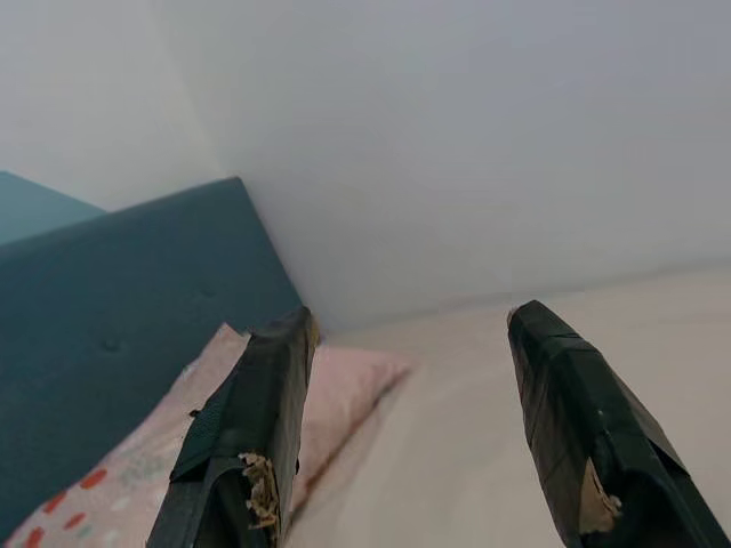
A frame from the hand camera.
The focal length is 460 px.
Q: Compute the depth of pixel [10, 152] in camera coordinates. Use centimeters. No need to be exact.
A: 83 centimeters
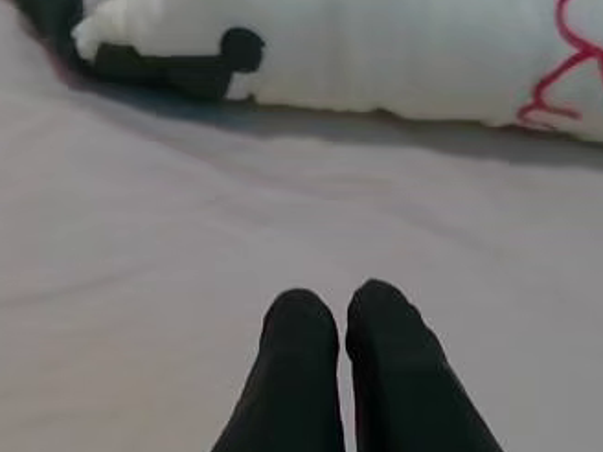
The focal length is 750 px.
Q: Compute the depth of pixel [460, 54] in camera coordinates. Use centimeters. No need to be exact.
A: 27 centimeters
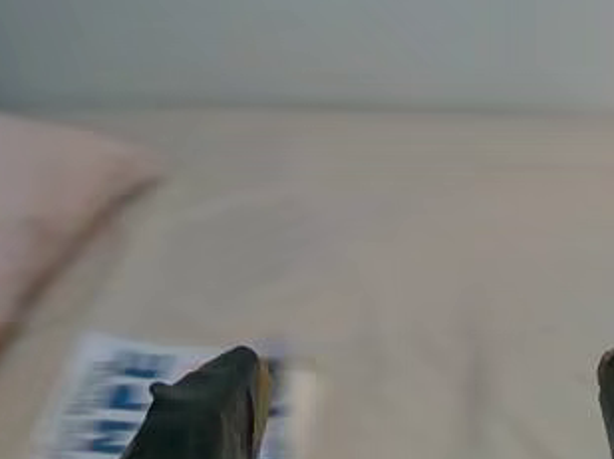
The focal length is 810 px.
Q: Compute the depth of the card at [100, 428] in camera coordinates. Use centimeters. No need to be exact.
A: 62 centimeters
